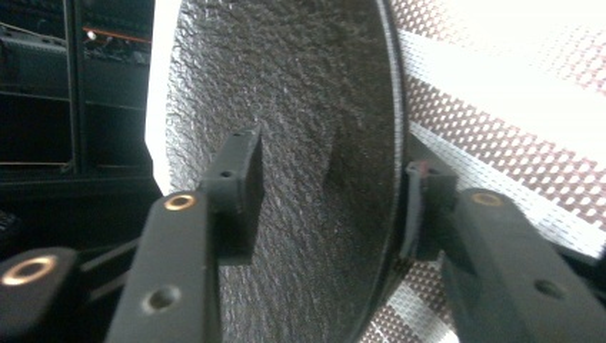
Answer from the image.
**Question:** Who is nearer to the camera, point (x=292, y=72) or point (x=346, y=150)?
**Answer:** In the comparison between point (x=292, y=72) and point (x=346, y=150), the closer to the camera is point (x=346, y=150).

**Question:** Range to point (x=319, y=102)?
**Answer:** From the lens, point (x=319, y=102) is about 12.4 cm away.

**Question:** I'd like the distance from the camera to point (x=299, y=67).
**Answer:** The z-distance from the camera to point (x=299, y=67) is 13.6 cm.

